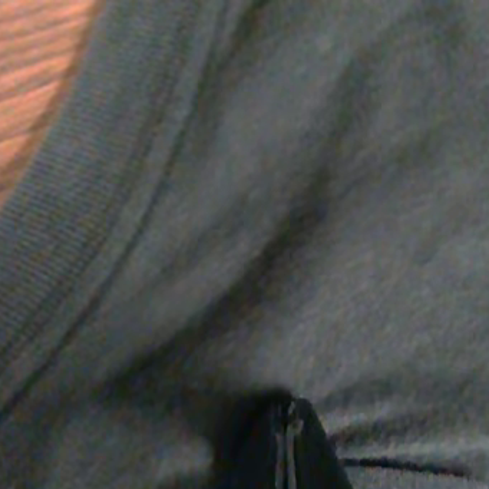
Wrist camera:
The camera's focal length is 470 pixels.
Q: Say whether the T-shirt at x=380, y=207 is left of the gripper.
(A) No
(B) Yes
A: A
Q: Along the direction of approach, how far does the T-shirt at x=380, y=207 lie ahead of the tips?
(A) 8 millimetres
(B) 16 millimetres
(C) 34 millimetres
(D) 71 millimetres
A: C
